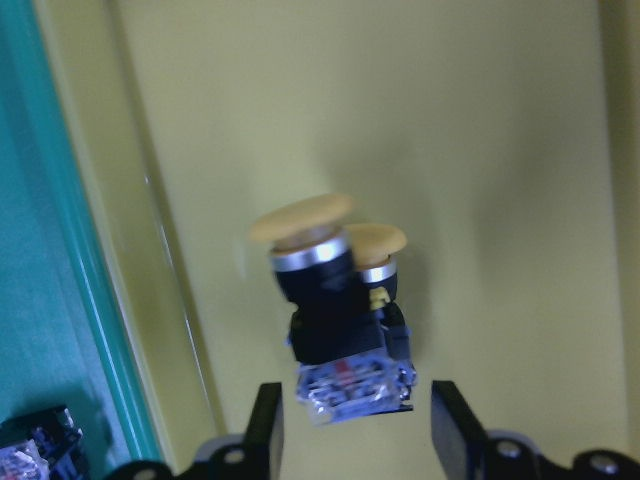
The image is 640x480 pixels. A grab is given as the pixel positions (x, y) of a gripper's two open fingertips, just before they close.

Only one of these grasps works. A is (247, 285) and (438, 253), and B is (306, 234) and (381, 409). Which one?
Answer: A

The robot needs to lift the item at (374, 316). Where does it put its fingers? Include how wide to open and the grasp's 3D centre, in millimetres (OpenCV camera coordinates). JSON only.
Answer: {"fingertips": [[265, 326], [424, 280]], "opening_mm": 72, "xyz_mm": [10, 27, 201]}

